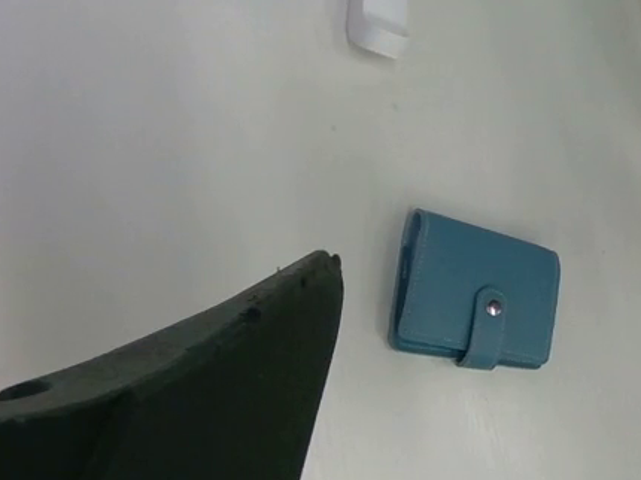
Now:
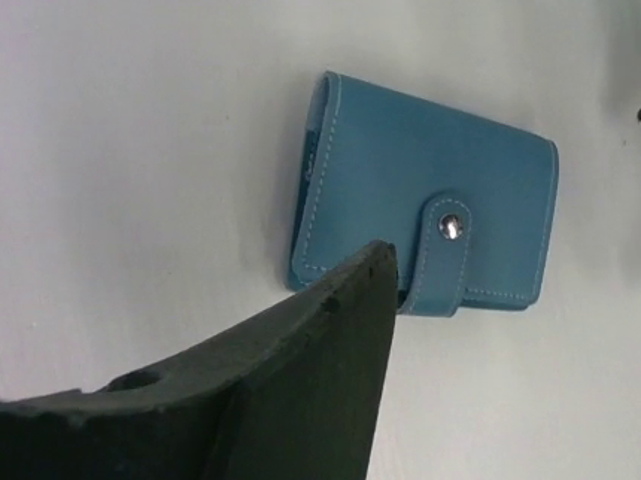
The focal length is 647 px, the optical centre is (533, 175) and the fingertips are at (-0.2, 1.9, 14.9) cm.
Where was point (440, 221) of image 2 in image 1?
[487, 304]
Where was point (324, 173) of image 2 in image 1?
[418, 273]
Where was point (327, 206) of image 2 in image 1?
[419, 294]
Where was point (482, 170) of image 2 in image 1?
[512, 270]
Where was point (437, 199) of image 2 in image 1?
[485, 289]
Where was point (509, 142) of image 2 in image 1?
[528, 252]
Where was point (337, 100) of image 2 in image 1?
[426, 226]
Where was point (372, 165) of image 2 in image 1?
[445, 267]
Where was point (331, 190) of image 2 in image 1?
[421, 283]
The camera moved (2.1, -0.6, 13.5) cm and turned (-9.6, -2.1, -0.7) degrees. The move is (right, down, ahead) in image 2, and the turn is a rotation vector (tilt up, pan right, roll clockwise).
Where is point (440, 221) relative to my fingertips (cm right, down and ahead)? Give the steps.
Same point in image 1: (487, 304)
Lens distortion: small
Corrected for the turn = (487, 304) rotated by (9.6, 2.1, 0.7) degrees = (511, 193)
Disparity in x = 511 - 440 = 71 px
Pixels from centre = 511 - 533 = -22 px
Depth = (focal length * move right - pixels from centre * move ahead) / disparity = (647 * 2.1 - (-22) * 13.5) / 71 = (1358.7 - (-297)) / 71 = 1655.7 / 71 = 23.3 cm
Right of the camera = (x - centre x) * depth / focal length = (440 - 533) * 23.3 / 647 = -3.3 cm
Down from the camera = (y - centre y) * depth / focal length = (221 - 175) * 23.3 / 647 = 1.7 cm
Offset = (right, down, depth) - fingertips = (-3.3, 1.7, 23.3) - (-0.2, 1.9, 14.9) = (-3.1, -0.2, 8.4) cm
Between the fingers? no
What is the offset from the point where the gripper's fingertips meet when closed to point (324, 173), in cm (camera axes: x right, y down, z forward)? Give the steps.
Same point in image 1: (418, 273)
Lens distortion: small
Corrected for the turn = (418, 273) rotated by (9.6, 2.1, 0.7) degrees = (443, 162)
Disparity in x = 443 - 324 = 119 px
Pixels from centre = 443 - 533 = -90 px
Depth = (focal length * move right - pixels from centre * move ahead) / disparity = (647 * 2.1 - (-90) * 13.5) / 119 = (1358.7 - (-1215)) / 119 = 2573.7 / 119 = 21.6 cm
Right of the camera = (x - centre x) * depth / focal length = (324 - 533) * 21.6 / 647 = -7.0 cm
Down from the camera = (y - centre y) * depth / focal length = (173 - 175) * 21.6 / 647 = -0.1 cm
Offset = (right, down, depth) - fingertips = (-7.0, -0.1, 21.6) - (-0.2, 1.9, 14.9) = (-6.8, -2.0, 6.7) cm
Between the fingers? no
